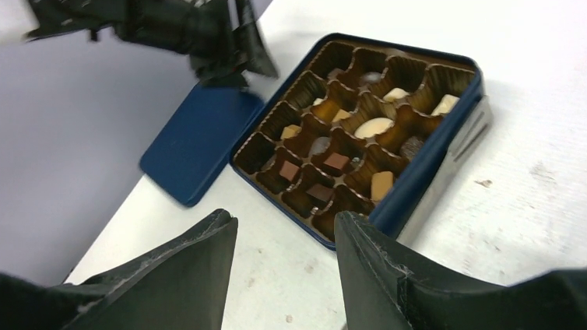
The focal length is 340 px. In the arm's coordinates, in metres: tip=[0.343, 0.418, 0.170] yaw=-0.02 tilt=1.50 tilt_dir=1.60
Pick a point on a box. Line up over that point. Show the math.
Box: at (424, 171)
Where the gripper would land: (390, 298)
Gap right in the picture ≈ 0.053 m
Gap up in the picture ≈ 0.073 m
Picture right, in the arm's axes = (cos(yaw), sin(yaw)) = (cos(-0.02), sin(-0.02)) = (1.000, -0.020)
Picture up, in the arm's axes = (-sin(yaw), cos(yaw)) = (0.020, 1.000)
Move = gap right × picture right + gap up × picture up = 0.053 × (1.000, -0.020) + 0.073 × (0.020, 1.000) = (0.054, 0.072) m
Goal = tip + move = (0.343, 0.418) + (0.054, 0.072) = (0.397, 0.490) m
Length of the move = √(0.054² + 0.072²) = 0.090 m
Lined up to begin with (within 0.02 m)? 0.090 ≥ 0.02, so no
